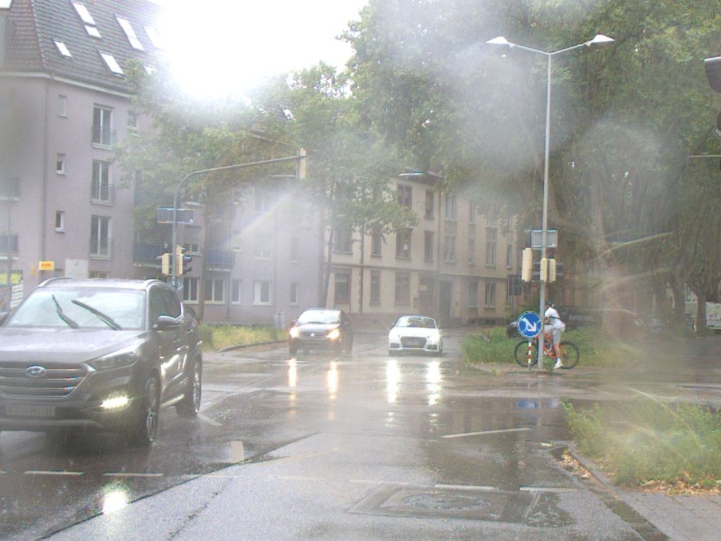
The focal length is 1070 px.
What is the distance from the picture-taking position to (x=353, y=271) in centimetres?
7633

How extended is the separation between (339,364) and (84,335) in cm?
1784

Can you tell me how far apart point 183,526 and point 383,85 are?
28.8 meters

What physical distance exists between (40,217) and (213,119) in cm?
965

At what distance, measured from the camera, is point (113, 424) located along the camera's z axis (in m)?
10.8

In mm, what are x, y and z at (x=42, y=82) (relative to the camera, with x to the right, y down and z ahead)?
(-15586, -8782, 53631)

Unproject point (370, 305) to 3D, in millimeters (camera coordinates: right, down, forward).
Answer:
(724, 2395, 78362)

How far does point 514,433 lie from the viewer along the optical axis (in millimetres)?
27364

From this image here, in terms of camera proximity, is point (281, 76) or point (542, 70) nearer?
point (542, 70)

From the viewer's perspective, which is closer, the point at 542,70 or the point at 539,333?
the point at 539,333

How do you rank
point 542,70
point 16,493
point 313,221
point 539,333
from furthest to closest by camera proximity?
point 313,221 → point 542,70 → point 539,333 → point 16,493

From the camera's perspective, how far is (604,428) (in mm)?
10854

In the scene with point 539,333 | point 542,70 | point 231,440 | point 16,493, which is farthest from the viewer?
point 542,70

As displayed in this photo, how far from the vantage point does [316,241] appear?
239 feet

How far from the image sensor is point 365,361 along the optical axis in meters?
30.6

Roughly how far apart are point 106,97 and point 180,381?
152 ft

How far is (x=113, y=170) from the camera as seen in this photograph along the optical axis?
57585 mm

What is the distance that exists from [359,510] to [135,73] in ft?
167

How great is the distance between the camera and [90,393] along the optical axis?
10713 millimetres

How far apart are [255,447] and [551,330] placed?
20.7 metres

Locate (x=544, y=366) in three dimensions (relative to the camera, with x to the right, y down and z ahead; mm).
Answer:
(5088, 2527, 29523)

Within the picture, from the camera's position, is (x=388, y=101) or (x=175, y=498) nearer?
(x=175, y=498)

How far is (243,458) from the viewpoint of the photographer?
10.1 m
